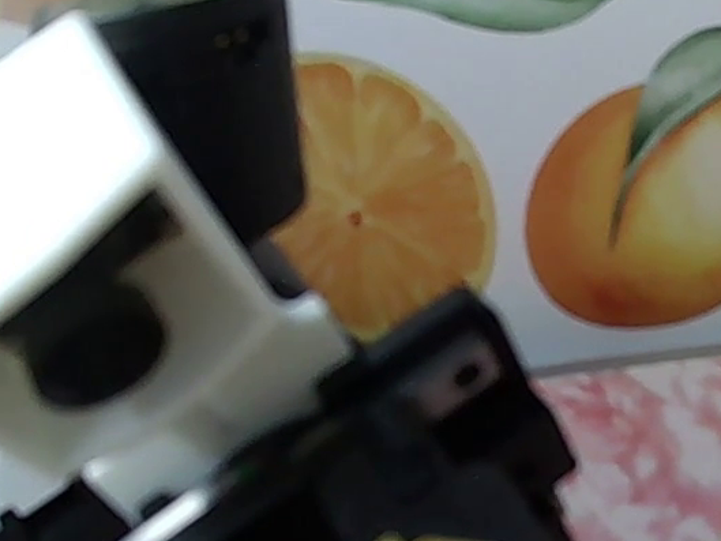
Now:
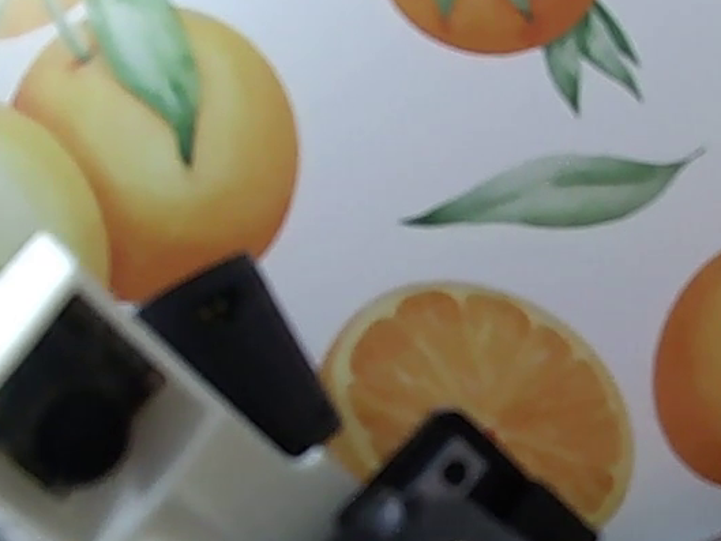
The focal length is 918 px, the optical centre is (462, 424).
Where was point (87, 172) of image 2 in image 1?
out of view
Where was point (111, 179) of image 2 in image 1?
out of view
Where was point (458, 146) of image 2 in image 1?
out of view
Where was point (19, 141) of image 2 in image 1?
out of view
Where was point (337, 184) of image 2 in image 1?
out of view
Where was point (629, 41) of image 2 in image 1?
out of view
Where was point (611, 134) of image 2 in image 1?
out of view
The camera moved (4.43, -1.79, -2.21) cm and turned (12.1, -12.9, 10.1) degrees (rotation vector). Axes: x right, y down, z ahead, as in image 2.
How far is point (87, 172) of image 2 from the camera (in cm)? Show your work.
Match in image 1: out of view, so can't triangulate
Estimated depth ≈ 67.1 cm
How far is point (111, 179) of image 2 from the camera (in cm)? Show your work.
Match in image 1: out of view, so can't triangulate
Estimated depth ≈ 67.7 cm
